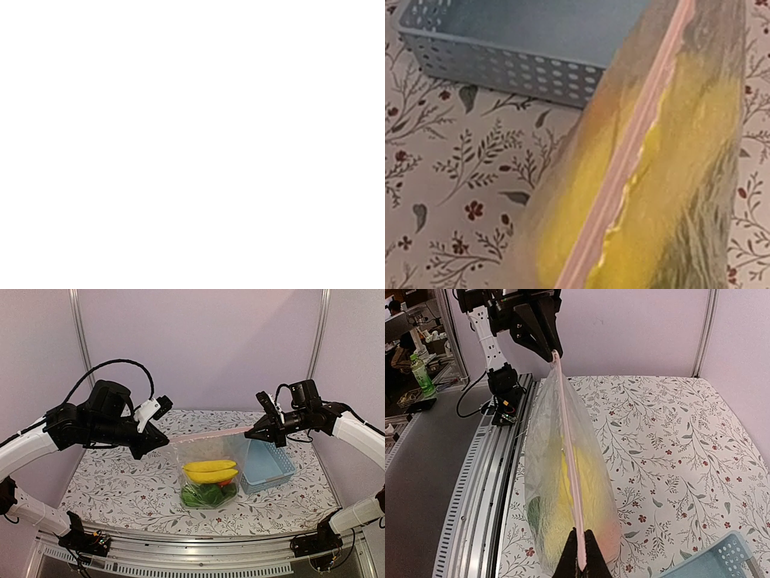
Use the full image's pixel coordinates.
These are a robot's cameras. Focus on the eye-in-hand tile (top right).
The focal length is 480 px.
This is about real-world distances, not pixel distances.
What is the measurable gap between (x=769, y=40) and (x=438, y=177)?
39.0 centimetres

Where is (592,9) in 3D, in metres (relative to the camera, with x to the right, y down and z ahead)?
(0.018, -0.152, 0.530)

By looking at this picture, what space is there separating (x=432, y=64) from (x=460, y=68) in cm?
3.2

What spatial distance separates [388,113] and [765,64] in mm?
404

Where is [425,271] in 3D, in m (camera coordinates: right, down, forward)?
(-0.128, 0.109, 0.387)

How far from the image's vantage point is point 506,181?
0.430 m

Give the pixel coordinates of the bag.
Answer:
[676,180]

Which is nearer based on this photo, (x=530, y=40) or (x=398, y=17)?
(x=398, y=17)

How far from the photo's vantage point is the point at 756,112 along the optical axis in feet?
1.546

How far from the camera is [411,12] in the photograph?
16.96 inches

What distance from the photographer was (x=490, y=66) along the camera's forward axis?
43.1 cm

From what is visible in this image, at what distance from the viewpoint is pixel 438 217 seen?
411 millimetres

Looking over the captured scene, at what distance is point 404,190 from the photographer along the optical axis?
1.385 ft

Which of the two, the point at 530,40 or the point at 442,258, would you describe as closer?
the point at 442,258

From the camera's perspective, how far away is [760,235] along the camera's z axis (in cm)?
40.9

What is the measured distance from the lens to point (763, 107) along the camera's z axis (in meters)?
0.475

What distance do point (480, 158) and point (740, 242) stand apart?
0.817 ft

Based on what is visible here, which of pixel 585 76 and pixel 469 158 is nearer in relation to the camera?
pixel 585 76
